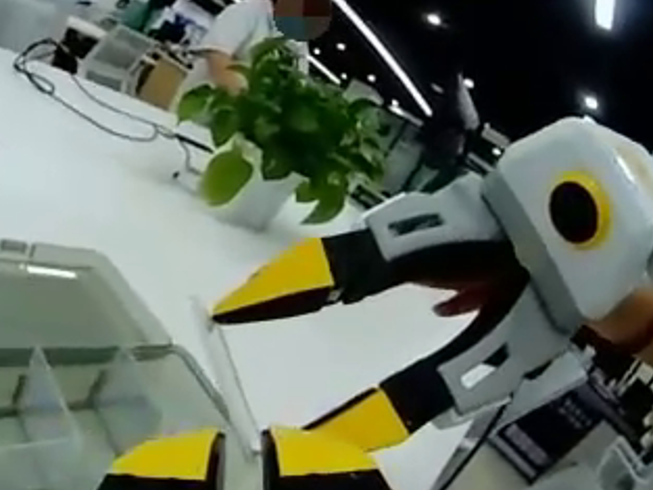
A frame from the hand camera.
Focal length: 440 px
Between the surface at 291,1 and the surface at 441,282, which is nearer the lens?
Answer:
surface at 441,282
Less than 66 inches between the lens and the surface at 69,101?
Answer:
Yes
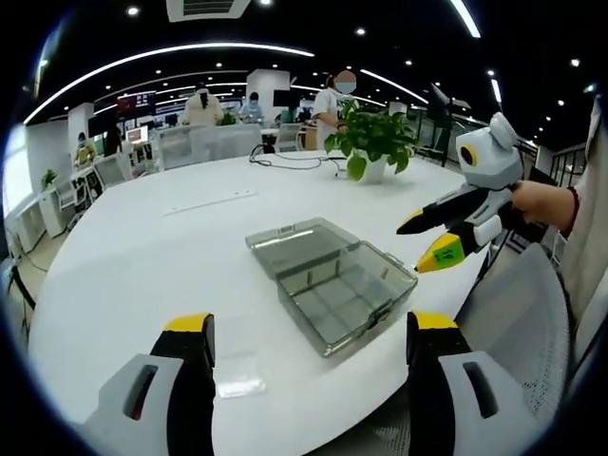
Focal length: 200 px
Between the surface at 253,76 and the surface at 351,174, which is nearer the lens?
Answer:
surface at 351,174
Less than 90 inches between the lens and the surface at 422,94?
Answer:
No
